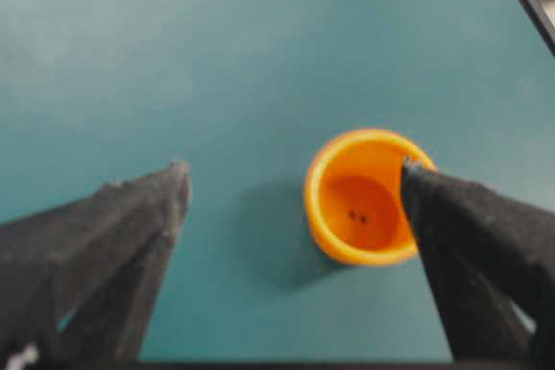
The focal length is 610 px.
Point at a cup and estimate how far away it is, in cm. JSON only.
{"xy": [360, 200], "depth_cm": 31.5}
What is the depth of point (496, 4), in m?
0.38
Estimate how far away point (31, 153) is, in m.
0.34
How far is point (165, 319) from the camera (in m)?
0.31
